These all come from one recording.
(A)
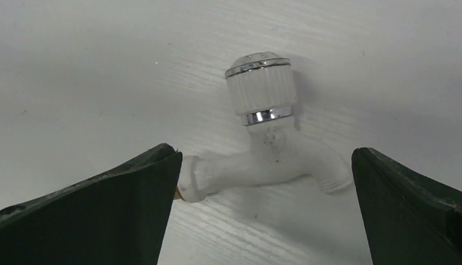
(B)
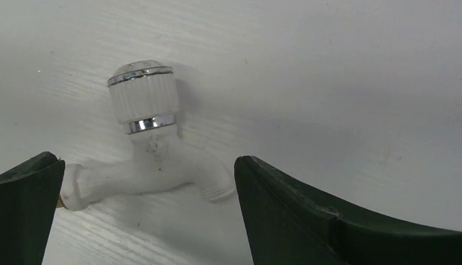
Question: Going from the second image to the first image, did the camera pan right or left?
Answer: left

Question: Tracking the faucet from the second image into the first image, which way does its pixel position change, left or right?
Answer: right

